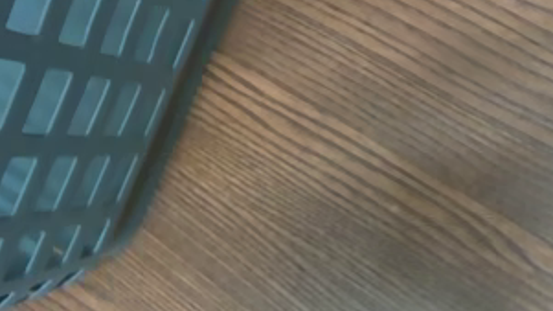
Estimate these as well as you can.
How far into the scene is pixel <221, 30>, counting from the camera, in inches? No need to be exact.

~14 inches

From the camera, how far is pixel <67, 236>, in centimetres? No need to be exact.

~30 centimetres

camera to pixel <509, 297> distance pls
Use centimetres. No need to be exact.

~27 centimetres

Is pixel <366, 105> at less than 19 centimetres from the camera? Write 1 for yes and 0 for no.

0

